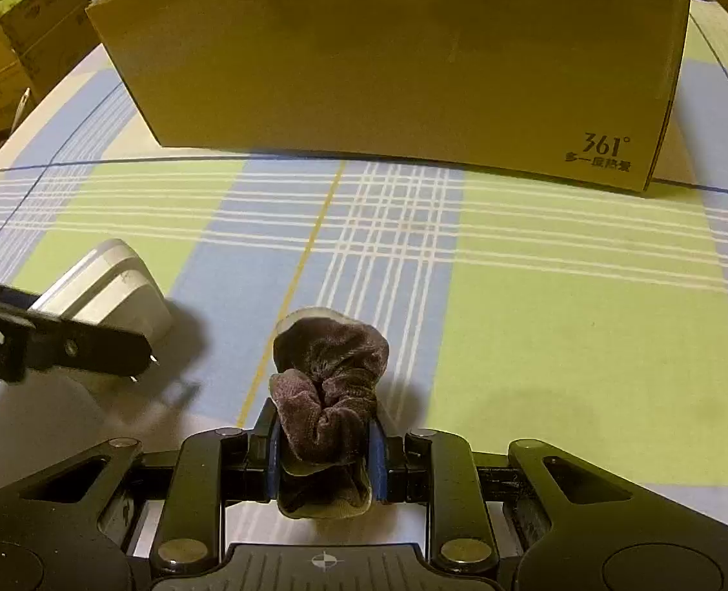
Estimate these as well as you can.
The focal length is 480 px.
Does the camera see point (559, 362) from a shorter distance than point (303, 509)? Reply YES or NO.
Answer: NO
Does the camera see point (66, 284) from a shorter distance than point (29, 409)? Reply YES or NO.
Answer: YES
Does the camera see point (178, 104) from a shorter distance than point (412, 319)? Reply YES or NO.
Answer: NO
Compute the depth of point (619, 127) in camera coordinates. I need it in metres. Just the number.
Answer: 0.206
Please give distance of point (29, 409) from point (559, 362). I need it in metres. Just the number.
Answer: 0.268
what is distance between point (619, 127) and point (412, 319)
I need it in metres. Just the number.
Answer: 0.142
